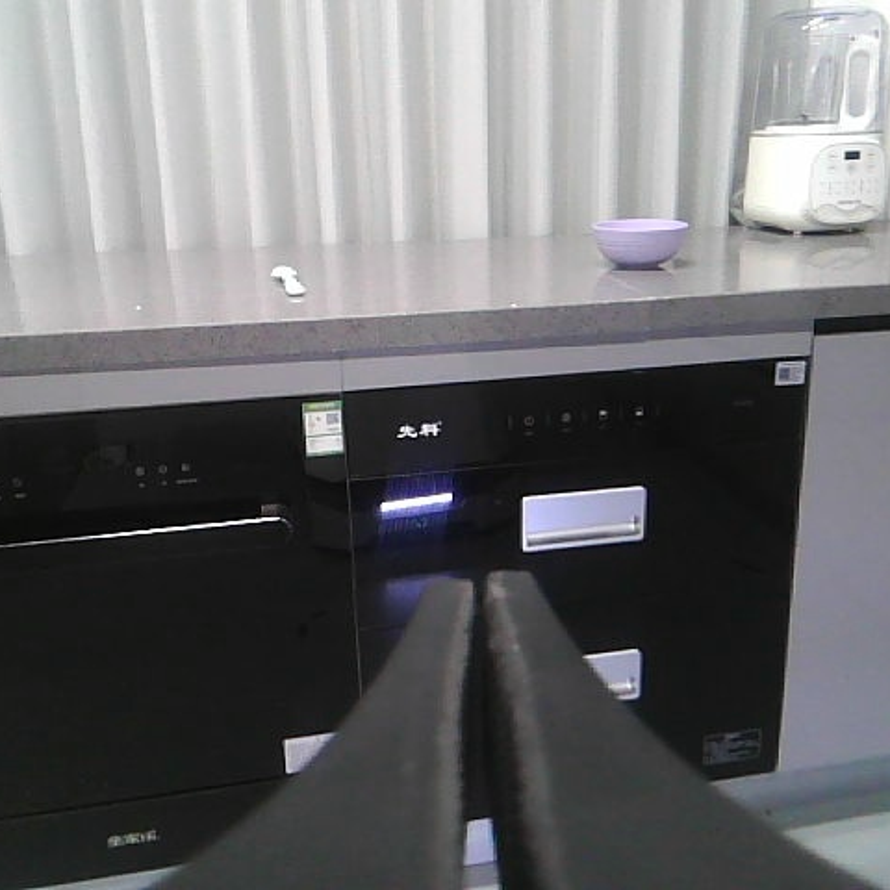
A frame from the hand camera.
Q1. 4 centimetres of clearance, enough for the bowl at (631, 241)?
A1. no

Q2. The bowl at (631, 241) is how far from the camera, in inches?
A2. 50.6

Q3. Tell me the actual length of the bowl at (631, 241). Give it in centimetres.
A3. 11.7

